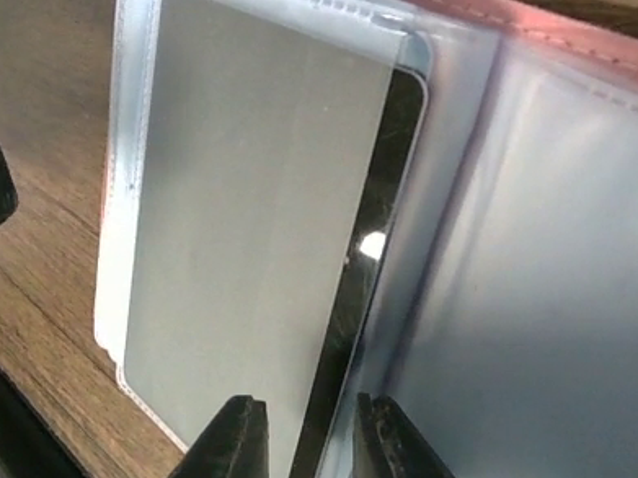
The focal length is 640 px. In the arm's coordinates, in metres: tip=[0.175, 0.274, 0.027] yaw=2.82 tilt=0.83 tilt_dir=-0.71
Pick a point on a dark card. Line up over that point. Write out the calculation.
Dark card: at (372, 255)
Spot straight below the gripper: (324, 428)
Error right in the picture ≈ 0.009 m
Error up in the picture ≈ 0.028 m
Picture right, in the arm's axes = (cos(yaw), sin(yaw)) = (cos(2.82), sin(2.82)) = (-0.949, 0.316)
Picture up, in the arm's axes = (-sin(yaw), cos(yaw)) = (-0.316, -0.949)
Move = error right × picture right + error up × picture up = 0.009 × (-0.949, 0.316) + 0.028 × (-0.316, -0.949) = (-0.017, -0.024) m
New position = tip + move = (0.175, 0.274) + (-0.017, -0.024) = (0.158, 0.250) m
Distance to move = √((-0.017)² + (-0.024)²) = 0.029 m
Already lined up (within 0.02 m)? 0.029 ≥ 0.02, so no
